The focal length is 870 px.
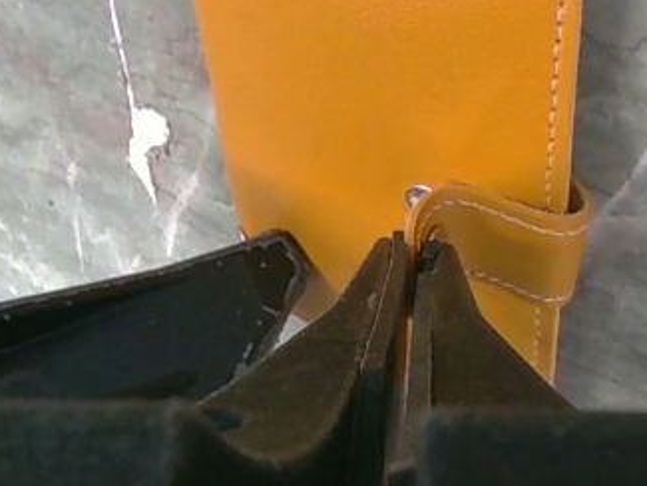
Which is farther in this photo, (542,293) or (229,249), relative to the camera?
(229,249)

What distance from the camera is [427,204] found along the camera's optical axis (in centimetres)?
14.6

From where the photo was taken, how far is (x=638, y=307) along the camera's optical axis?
0.162 m

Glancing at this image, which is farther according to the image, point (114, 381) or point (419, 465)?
point (114, 381)

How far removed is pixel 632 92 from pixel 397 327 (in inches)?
2.42

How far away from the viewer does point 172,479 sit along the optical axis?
3.5 cm

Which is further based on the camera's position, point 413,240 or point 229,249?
point 229,249

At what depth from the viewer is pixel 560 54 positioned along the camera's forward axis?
0.400 ft

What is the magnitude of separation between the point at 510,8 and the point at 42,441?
10.2cm

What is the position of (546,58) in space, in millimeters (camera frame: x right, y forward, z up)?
(33, 123, 27)

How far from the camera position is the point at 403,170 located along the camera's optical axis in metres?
0.154

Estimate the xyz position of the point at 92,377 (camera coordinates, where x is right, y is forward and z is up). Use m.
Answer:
(-0.043, 0.176, -0.025)

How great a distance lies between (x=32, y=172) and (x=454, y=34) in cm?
18.1

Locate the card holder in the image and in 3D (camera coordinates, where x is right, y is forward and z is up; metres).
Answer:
[387,72], at (0.011, 0.140, 0.028)

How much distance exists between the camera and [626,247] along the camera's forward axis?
0.155m

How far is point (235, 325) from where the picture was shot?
184 millimetres

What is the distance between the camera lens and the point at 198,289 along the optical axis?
0.184 metres
